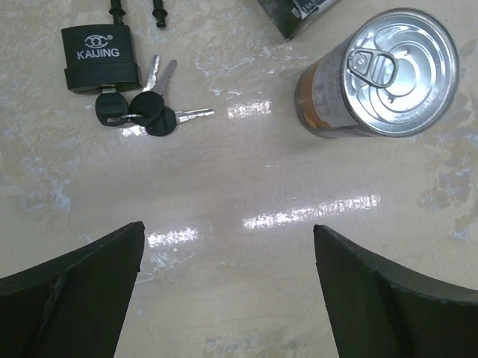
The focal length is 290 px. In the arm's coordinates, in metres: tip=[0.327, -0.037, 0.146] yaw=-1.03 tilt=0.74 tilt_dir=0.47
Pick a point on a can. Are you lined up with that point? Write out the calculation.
Can: pixel (381, 74)
Going straight down, the gripper lands at: (224, 192)
Gap right in the image ≈ 0.092 m
Gap up in the image ≈ 0.086 m
Image right, in the arm's axes = (cos(yaw), sin(yaw)) = (cos(-1.03), sin(-1.03)) = (0.515, -0.857)
Image up, in the arm's axes = (-sin(yaw), cos(yaw)) = (0.857, 0.515)
Move = gap right × image right + gap up × image up = 0.092 × (0.515, -0.857) + 0.086 × (0.857, 0.515) = (0.121, -0.035) m
New position = tip + move = (0.327, -0.037) + (0.121, -0.035) = (0.448, -0.072) m
Distance to move = √(0.121² + (-0.035)²) = 0.126 m
Lined up (within 0.02 m)? 0.126 ≥ 0.02, so no
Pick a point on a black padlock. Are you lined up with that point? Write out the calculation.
Black padlock: pixel (101, 59)
Going straight down, the gripper lands at: (224, 192)
Gap right in the image ≈ -0.098 m
Gap up in the image ≈ 0.111 m
Image right, in the arm's axes = (cos(yaw), sin(yaw)) = (cos(-1.03), sin(-1.03)) = (0.515, -0.857)
Image up, in the arm's axes = (-sin(yaw), cos(yaw)) = (0.857, 0.515)
Move = gap right × image right + gap up × image up = -0.098 × (0.515, -0.857) + 0.111 × (0.857, 0.515) = (0.045, 0.141) m
New position = tip + move = (0.327, -0.037) + (0.045, 0.141) = (0.372, 0.104) m
Distance to move = √(0.045² + 0.141²) = 0.148 m
Lined up (within 0.02 m)? 0.148 ≥ 0.02, so no
